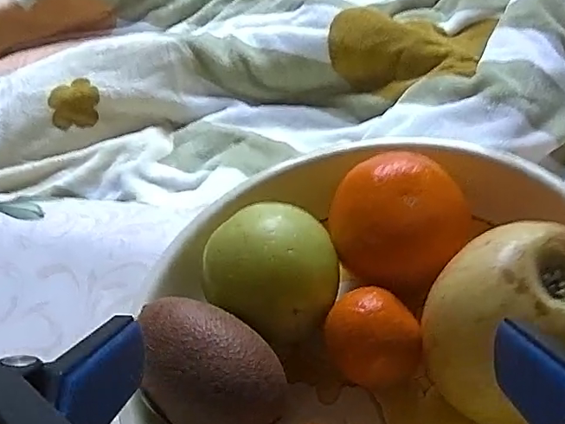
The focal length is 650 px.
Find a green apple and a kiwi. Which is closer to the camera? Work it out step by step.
Green apple: at (269, 267), depth ≈ 23.0 cm
Kiwi: at (216, 381), depth ≈ 20.1 cm
Depths: 20.1 < 23.0
Closer to the camera: kiwi
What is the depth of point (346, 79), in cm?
65.8
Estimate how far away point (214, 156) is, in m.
0.637
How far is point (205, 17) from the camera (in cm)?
80.3
